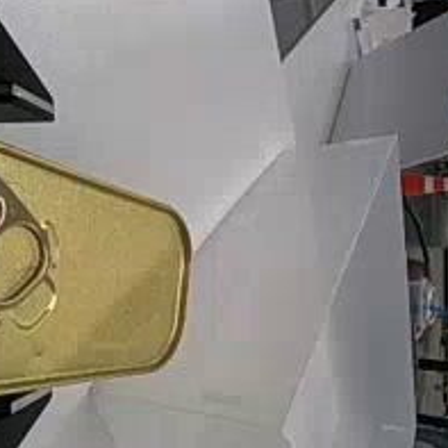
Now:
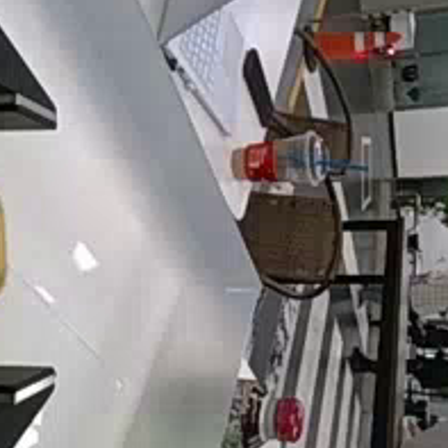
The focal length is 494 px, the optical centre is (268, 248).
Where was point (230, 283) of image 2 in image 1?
[385, 420]
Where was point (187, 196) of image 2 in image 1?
[375, 343]
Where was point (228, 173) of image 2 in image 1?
hidden
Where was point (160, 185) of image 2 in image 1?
[354, 330]
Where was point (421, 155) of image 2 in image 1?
out of view
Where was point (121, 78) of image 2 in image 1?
[357, 249]
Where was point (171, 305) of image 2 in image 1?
[334, 434]
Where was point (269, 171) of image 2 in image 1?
hidden
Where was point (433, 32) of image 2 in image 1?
out of view
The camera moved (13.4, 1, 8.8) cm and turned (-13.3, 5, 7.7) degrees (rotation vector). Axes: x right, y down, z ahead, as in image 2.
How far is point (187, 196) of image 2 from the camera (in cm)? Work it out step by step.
Same point in image 1: (375, 343)
Lens distortion: small
Corrected for the turn = (375, 343) rotated by (13.3, -5, -7.7) degrees = (333, 215)
Shift in x = 333 - 187 = 146 px
Pixels from centre = 333 - 268 = 65 px
Depth = (focal length * move right - pixels from centre * move ahead) / shift = (494 * 13.4 - 65 * 8.8) / 146 = (6619.6 - 572) / 146 = 6047.6 / 146 = 41.4 cm
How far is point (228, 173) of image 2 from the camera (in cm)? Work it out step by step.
Same point in image 1: hidden, so can't triangulate
Depth by eye: about 90.9 cm
